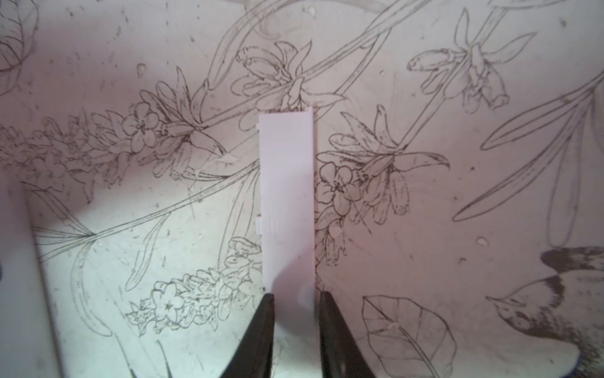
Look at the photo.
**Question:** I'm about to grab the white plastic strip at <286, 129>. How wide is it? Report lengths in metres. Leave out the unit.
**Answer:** 0.025

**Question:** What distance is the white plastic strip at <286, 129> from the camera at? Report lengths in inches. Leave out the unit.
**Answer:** 3.8

